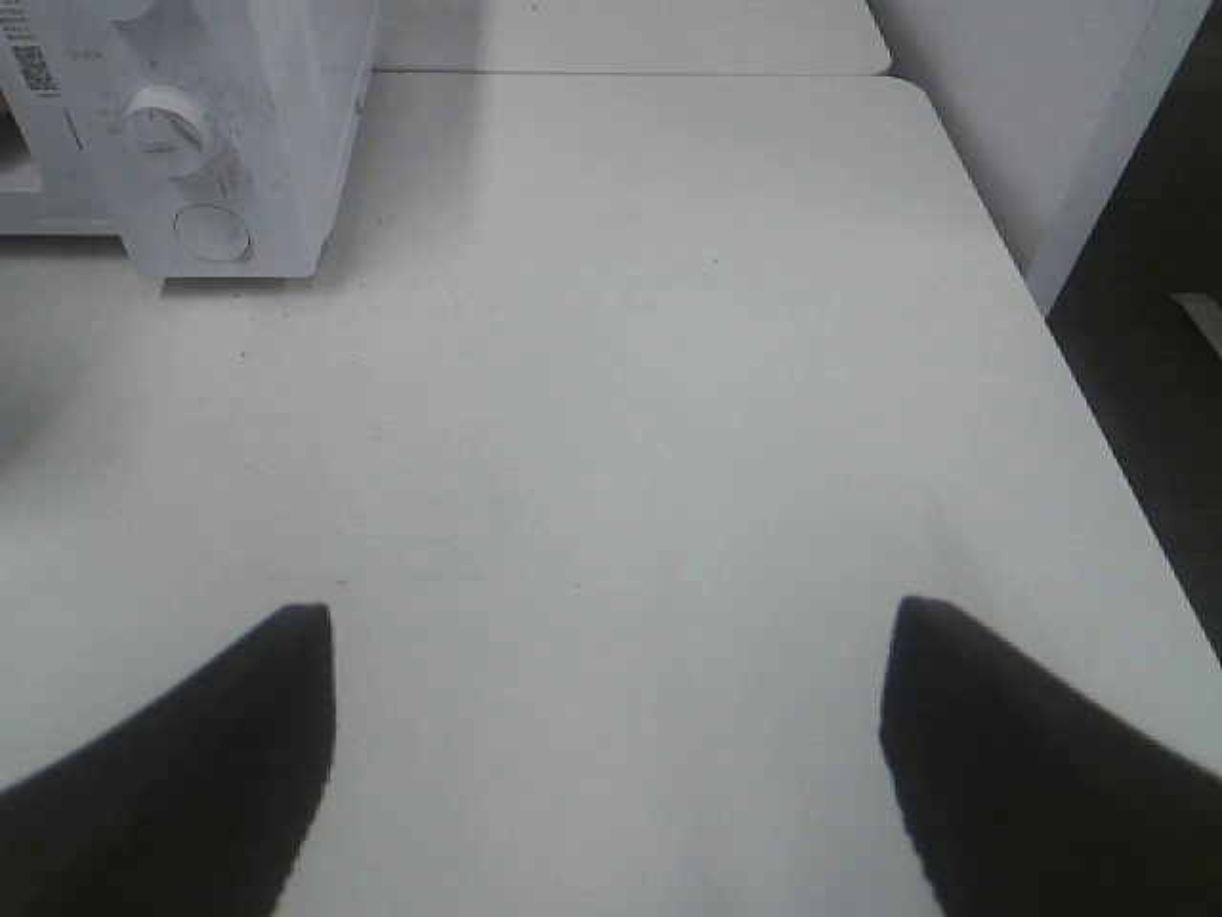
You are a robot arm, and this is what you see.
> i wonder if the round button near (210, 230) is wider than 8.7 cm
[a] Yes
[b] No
[b]
